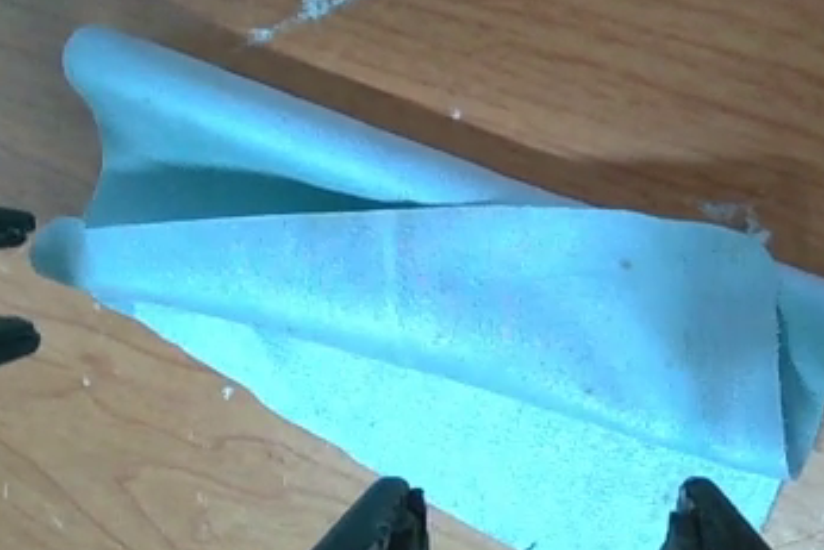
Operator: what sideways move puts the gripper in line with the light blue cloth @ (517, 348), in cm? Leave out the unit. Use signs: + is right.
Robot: -0.4
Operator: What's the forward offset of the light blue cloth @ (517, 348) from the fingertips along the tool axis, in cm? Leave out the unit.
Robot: 4.1
